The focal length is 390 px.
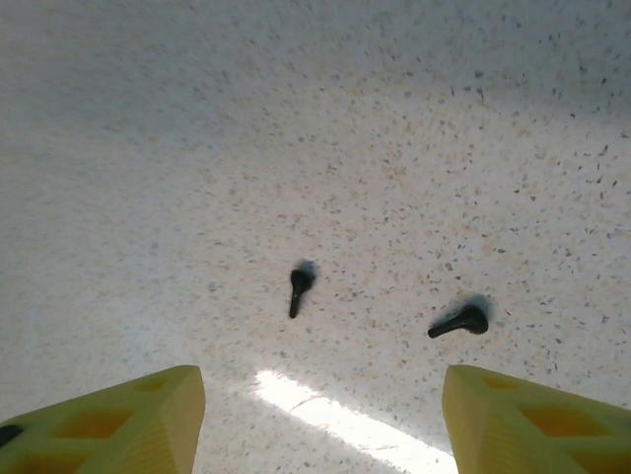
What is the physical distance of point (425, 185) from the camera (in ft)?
0.724

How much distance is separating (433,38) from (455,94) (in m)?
0.035

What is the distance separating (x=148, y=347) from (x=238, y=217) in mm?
137

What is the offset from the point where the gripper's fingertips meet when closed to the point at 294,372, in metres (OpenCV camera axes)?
(-0.017, 0.053, 0.165)

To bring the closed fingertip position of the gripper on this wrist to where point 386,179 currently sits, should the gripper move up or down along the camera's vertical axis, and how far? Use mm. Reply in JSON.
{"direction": "up", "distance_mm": 71}

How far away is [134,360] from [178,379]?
0.277 metres

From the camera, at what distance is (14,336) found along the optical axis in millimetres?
390

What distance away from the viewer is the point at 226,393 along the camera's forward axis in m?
0.282

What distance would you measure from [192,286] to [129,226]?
81 millimetres

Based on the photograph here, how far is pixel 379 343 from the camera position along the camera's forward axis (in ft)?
0.768

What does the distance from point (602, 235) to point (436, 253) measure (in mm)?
80

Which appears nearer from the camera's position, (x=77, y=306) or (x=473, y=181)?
(x=473, y=181)

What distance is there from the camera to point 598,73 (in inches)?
7.31

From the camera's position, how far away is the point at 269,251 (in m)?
0.264

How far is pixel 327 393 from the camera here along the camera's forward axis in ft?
0.816

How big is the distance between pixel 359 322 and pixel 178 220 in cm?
15.8

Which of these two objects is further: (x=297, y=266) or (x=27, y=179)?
(x=27, y=179)

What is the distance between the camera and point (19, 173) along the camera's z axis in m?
0.380

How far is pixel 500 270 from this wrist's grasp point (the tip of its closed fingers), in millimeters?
150

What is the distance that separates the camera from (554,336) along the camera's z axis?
196 millimetres

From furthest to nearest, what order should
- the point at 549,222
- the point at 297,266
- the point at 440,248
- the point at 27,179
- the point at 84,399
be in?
the point at 27,179 → the point at 297,266 → the point at 440,248 → the point at 549,222 → the point at 84,399

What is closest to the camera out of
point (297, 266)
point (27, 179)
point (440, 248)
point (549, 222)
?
point (549, 222)

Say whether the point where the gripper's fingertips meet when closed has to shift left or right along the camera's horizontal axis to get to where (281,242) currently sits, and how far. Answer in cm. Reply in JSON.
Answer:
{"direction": "left", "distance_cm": 2.5}

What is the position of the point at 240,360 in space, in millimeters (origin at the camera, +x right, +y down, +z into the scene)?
(-55, 86, 276)

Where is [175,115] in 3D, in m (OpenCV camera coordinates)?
(-0.109, -0.097, 0.295)

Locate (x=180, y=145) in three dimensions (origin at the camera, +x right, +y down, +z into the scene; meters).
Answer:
(-0.104, -0.073, 0.294)

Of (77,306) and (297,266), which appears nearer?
(297,266)
